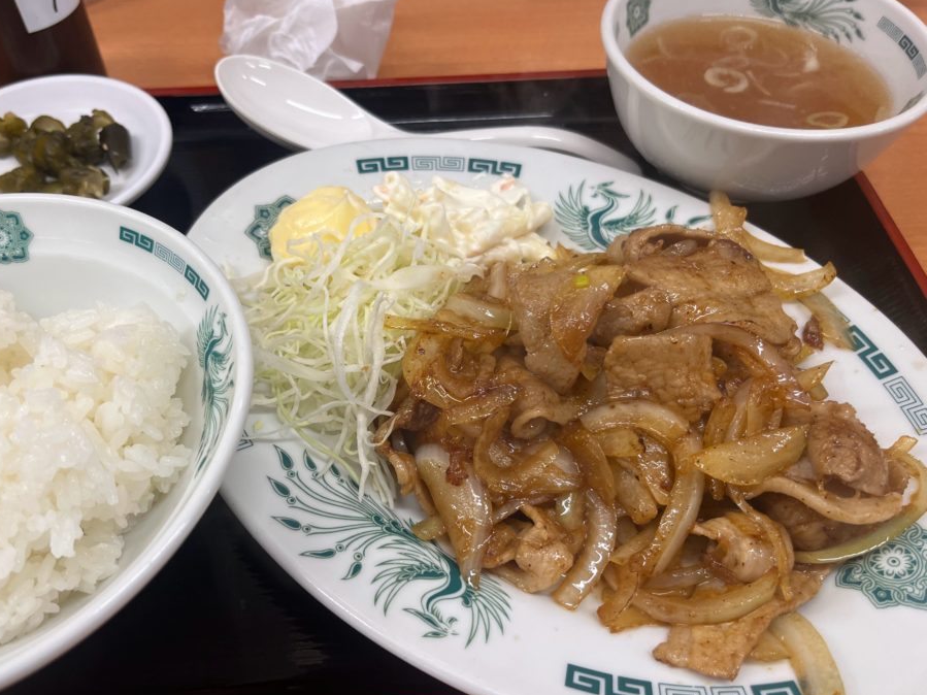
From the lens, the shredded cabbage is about 10.5 in away.
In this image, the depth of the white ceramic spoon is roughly 14.0 in.
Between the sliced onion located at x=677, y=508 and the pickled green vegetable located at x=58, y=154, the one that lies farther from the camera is the pickled green vegetable.
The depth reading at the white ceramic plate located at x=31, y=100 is 14.6 in.
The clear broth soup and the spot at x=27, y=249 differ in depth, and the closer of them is the spot at x=27, y=249.
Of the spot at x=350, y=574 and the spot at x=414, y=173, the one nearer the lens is the spot at x=350, y=574.
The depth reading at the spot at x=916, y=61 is 12.0 in.
